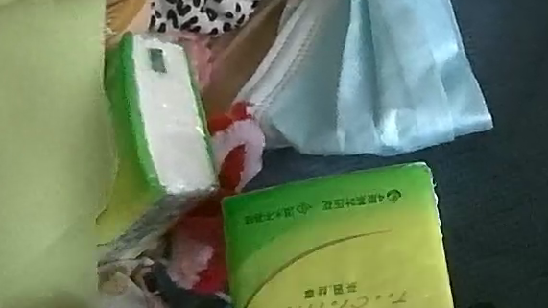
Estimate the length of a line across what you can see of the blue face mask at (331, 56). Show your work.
True size ≈ 6.8 cm
Opposite edges: (247, 81), (457, 21)
Apparent size = √((457 − 247)² + (81 − 21)²) = 218 px
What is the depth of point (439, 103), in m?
0.156
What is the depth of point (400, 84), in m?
0.159
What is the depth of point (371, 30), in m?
0.174
